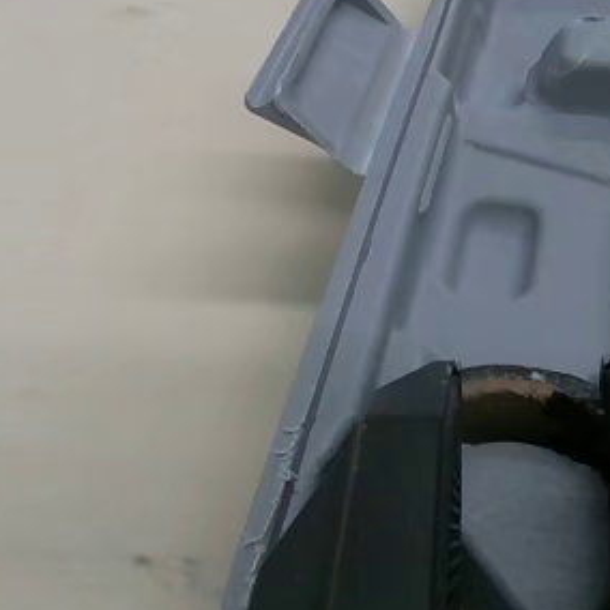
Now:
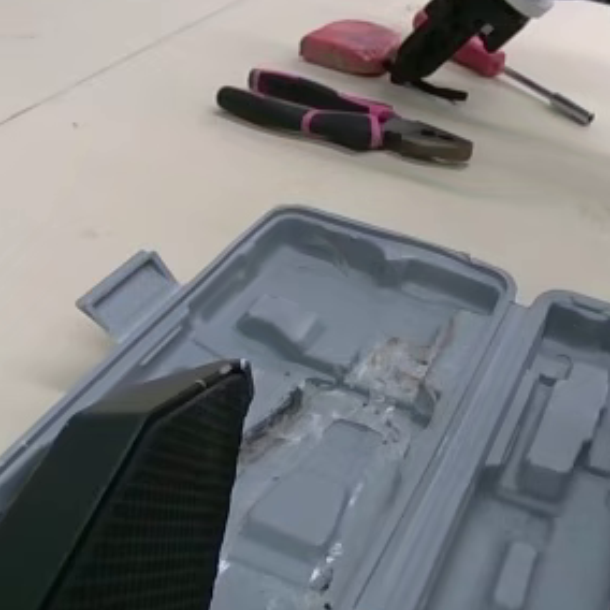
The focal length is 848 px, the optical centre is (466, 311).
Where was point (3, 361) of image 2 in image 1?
[102, 277]
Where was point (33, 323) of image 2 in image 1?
[123, 187]
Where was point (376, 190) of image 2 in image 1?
out of view
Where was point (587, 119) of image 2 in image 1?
out of view
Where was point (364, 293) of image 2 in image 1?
out of view
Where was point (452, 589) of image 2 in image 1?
out of view
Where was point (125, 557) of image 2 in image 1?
on the gripper
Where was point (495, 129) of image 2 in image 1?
out of view
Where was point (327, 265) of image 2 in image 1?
out of view
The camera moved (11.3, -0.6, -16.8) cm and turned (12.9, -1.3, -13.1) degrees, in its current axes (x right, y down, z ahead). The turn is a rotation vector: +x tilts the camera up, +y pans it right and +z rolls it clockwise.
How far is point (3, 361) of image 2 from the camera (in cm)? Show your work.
In image 1: (102, 277)
Lens distortion: small
With the camera's turn undone = (102, 277) rotated by (-12.9, 1.3, 13.1) degrees = (118, 387)
Shift in x = 118 − 3 = 115 px
Pixels from centre = 118 − 466 = -348 px
Depth = (focal length × move right − pixels from centre × move ahead) / shift = (848 × 11.3 − (-348) × (-16.8)) / 115 = (9582.4 − 5846.4) / 115 = 3736 / 115 = 32.5 cm
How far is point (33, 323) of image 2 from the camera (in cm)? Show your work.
In image 1: (123, 187)
Lens distortion: small
With the camera's turn undone = (123, 187) rotated by (-12.9, 1.3, 13.1) degrees = (165, 307)
Shift in x = 165 − 33 = 132 px
Pixels from centre = 165 − 466 = -301 px
Depth = (focal length × move right − pixels from centre × move ahead) / shift = (848 × 11.3 − (-301) × (-16.8)) / 132 = (9582.4 − 5056.8) / 132 = 4525.6 / 132 = 34.3 cm
